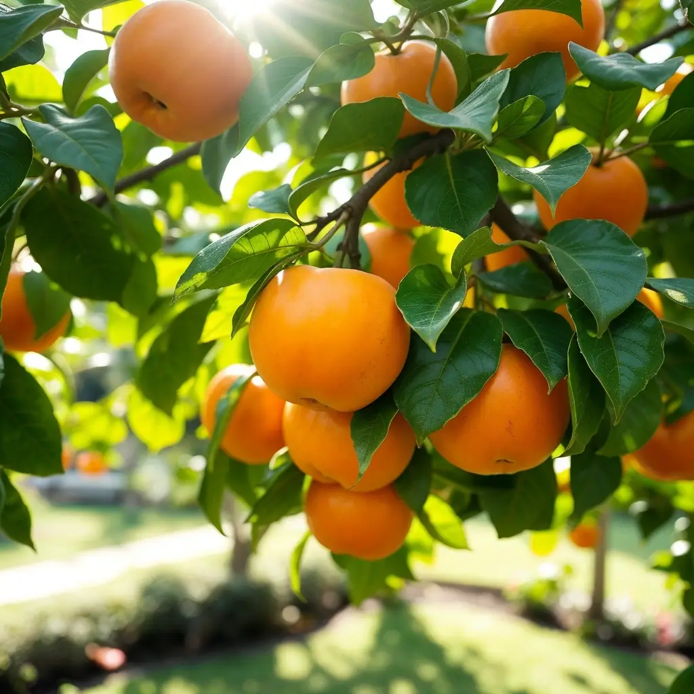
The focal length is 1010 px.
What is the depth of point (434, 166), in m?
0.534
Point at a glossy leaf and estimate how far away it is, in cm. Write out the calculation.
Location: (447, 371)
Edge pixels: (407, 420), (493, 316)
Size in the image = sqrt((493 - 407)**2 + (420 - 316)**2) = 135 px
Physical size ~ 6.4 cm
Distance from the camera = focal length * physical size / size in the image = 1010 * 6.4 / 135 = 47.9 cm
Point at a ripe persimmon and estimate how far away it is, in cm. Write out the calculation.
Location: (327, 337)
Edge pixels: (251, 320), (406, 354)
Size in the image = sqrt((406 - 251)**2 + (354 - 320)**2) = 159 px
Physical size ~ 7.5 cm
Distance from the camera = focal length * physical size / size in the image = 1010 * 7.5 / 159 = 47.6 cm
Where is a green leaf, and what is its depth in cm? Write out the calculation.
Location: (241, 255)
Edge pixels: (173, 293), (298, 228)
Size in the image = sqrt((298 - 173)**2 + (293 - 228)**2) = 141 px
Physical size ~ 6.7 cm
Distance from the camera = focal length * physical size / size in the image = 1010 * 6.7 / 141 = 48.0 cm
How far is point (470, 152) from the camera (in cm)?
53.2
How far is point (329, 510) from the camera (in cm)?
59.5
